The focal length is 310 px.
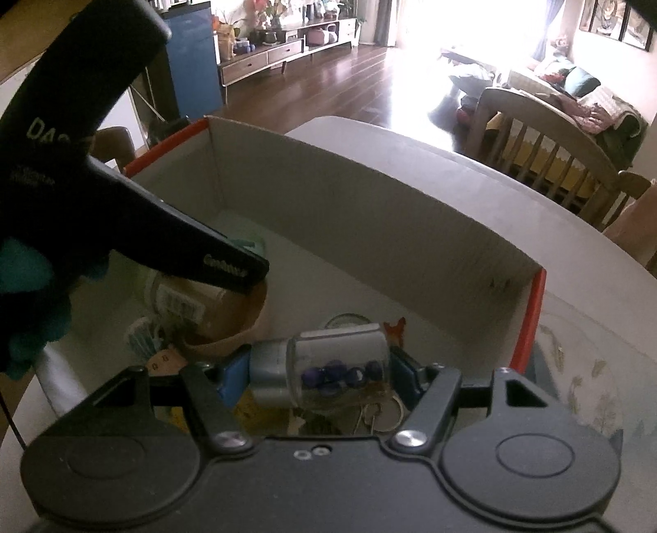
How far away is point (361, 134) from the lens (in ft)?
1.349

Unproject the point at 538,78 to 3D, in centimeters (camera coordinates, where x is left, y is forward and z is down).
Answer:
(-174.6, 158.7, -164.3)

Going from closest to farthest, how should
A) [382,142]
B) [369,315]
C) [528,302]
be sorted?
[528,302]
[369,315]
[382,142]

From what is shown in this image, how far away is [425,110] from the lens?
2.135m

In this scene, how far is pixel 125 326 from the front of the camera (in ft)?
0.756

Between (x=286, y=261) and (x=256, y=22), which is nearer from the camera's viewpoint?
(x=286, y=261)

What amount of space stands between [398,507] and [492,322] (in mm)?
183

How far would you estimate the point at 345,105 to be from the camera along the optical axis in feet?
6.843

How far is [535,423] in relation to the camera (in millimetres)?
53

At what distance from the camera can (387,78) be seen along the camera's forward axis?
8.359ft

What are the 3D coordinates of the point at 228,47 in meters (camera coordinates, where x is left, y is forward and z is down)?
(0.716, 1.740, -1.785)

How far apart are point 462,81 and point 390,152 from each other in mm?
2120

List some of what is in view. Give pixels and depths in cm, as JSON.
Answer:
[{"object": "bead jar", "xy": [328, 369], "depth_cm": 11.9}]

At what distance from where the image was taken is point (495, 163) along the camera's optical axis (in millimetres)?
1479

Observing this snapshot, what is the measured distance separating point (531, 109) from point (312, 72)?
262.3cm

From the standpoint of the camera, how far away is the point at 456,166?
1.236 feet

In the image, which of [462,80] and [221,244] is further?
[462,80]

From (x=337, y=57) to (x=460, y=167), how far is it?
11.667ft
